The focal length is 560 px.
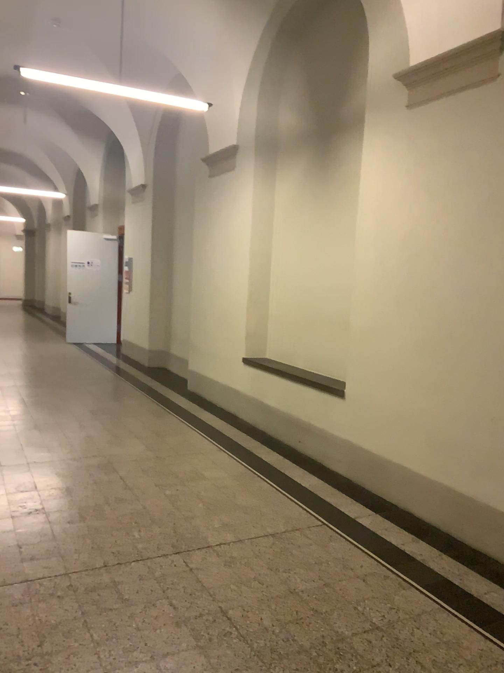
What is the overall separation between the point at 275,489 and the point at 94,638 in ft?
6.51

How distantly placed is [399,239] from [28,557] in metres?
3.10

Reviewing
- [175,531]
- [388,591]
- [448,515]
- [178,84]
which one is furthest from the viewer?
[178,84]

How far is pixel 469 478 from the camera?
3.48 meters

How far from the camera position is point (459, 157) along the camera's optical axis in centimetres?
353

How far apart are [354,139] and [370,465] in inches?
99.3

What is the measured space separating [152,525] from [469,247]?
8.53ft

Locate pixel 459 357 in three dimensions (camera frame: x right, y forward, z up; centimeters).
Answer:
(131, 354, -18)

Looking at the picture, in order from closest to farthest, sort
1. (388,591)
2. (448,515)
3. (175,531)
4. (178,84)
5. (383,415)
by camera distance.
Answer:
(388,591) < (175,531) < (448,515) < (383,415) < (178,84)

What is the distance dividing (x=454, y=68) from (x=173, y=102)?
7.29 feet

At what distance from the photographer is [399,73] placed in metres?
3.95

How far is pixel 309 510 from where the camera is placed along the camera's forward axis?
12.6 feet

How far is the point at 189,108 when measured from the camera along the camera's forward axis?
15.4ft

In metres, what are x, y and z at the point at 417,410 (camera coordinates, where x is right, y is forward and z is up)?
(1.15, 3.88, -0.56)

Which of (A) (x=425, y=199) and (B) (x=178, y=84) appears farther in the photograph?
(B) (x=178, y=84)

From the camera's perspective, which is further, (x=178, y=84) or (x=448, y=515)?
(x=178, y=84)

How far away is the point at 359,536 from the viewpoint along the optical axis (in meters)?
3.46

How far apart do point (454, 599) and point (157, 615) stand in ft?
4.81

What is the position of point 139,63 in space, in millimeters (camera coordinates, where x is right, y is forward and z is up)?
(-920, 4621, 2185)

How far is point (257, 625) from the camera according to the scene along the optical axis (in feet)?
8.27

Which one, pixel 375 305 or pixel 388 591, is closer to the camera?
pixel 388 591

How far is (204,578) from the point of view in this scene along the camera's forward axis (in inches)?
114

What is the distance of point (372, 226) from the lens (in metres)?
4.30
